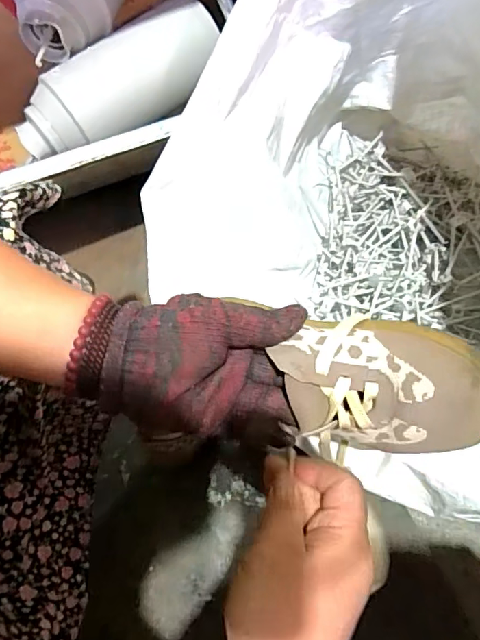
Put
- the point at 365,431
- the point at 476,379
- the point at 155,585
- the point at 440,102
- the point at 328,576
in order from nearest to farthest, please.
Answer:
the point at 328,576 → the point at 476,379 → the point at 365,431 → the point at 155,585 → the point at 440,102

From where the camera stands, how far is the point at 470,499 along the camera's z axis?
1.238 feet

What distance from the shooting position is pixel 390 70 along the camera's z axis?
92.5 cm

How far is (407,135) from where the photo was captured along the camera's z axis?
1.147 metres

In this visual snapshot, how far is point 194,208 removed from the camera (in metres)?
0.700

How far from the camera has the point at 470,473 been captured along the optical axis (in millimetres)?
390

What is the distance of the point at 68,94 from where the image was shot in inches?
29.25

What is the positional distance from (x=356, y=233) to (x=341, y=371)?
0.745 metres

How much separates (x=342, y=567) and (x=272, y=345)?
141 mm

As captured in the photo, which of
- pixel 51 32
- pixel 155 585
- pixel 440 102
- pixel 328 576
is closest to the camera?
pixel 328 576

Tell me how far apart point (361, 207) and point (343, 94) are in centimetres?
23.3

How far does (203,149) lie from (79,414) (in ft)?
1.305

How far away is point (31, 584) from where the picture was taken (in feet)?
1.708

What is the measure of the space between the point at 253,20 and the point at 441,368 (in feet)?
1.792

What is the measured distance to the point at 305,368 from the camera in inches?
12.46

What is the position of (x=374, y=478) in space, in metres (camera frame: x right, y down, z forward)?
(0.126, 0.147, 0.443)

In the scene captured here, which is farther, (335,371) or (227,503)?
(227,503)

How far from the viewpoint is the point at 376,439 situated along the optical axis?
34.6cm

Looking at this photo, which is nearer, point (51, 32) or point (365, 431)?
point (365, 431)

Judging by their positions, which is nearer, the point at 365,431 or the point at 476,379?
the point at 476,379

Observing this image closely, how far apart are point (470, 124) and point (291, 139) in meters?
0.466

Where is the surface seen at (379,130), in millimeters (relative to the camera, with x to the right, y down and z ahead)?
(318, -429, 1068)

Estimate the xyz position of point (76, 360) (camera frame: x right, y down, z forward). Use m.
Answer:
(-0.100, 0.025, 0.303)
